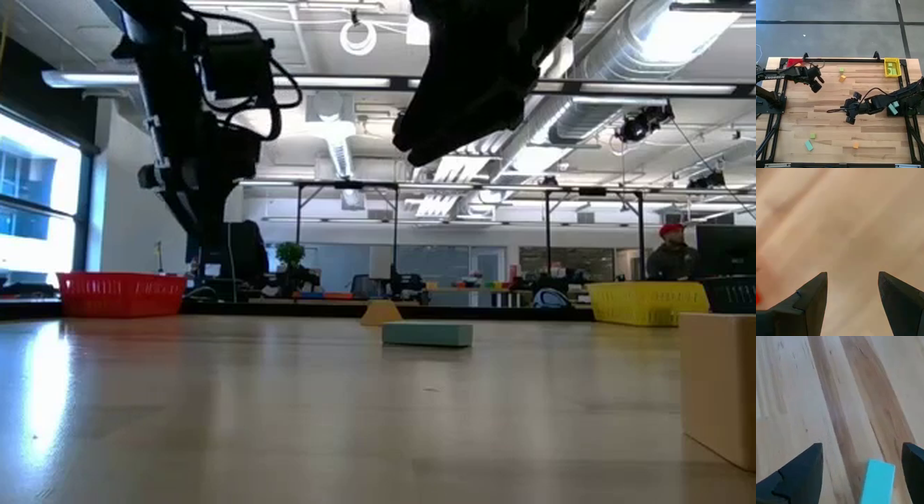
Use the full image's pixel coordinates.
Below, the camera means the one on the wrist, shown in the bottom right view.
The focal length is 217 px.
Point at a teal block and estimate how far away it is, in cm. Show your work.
Pixel: (876, 493)
Edges: (862, 491), (892, 495)
Size in the image = √((892 - 862)² + (495 - 491)²) = 30 px
Real size ≈ 3.0 cm
Distance = focal length · real size / size in the image = 217 · 3.0 / 30 = 21.7 cm
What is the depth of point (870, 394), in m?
0.28
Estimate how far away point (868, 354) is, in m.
0.30
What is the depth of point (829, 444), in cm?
24.7
